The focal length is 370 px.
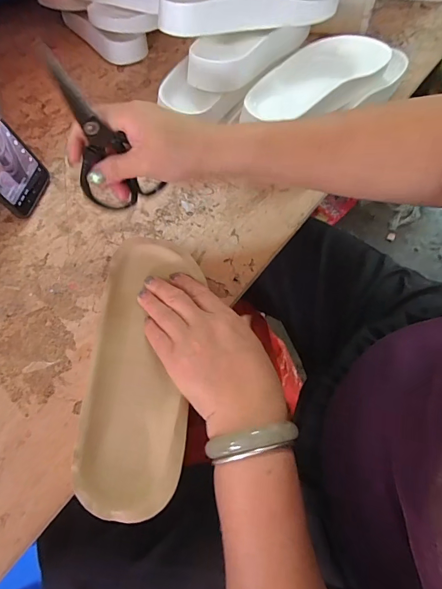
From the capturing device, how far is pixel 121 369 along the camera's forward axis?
0.307 metres

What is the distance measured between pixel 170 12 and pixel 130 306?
345 millimetres

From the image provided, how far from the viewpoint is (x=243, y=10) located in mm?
450

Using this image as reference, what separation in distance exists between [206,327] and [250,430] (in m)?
0.085

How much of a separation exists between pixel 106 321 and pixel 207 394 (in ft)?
0.397

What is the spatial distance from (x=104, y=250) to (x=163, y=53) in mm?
390

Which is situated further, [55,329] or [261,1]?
[261,1]

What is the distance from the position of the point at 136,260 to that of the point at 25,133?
30.3 centimetres

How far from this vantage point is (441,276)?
51.95 inches

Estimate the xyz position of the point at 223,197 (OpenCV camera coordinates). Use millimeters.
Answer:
(-1, -118, 449)

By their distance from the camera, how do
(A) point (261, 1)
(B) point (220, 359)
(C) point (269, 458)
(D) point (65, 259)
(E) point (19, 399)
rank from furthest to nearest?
1. (A) point (261, 1)
2. (D) point (65, 259)
3. (E) point (19, 399)
4. (B) point (220, 359)
5. (C) point (269, 458)

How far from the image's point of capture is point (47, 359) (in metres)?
0.336

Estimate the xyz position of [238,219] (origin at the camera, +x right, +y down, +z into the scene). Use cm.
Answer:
(1.8, -8.8, 43.5)

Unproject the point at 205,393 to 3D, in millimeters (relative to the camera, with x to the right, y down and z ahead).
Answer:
(-14, 76, 282)

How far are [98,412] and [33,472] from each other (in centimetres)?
8.0

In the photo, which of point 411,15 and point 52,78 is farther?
point 411,15

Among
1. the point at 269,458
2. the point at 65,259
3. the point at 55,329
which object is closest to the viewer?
the point at 269,458

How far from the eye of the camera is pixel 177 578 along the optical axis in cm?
37.0

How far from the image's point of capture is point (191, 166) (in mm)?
314

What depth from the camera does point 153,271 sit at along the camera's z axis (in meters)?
0.365

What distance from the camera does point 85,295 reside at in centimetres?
37.3

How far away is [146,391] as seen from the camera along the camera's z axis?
0.982 feet

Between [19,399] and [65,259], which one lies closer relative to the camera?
[19,399]
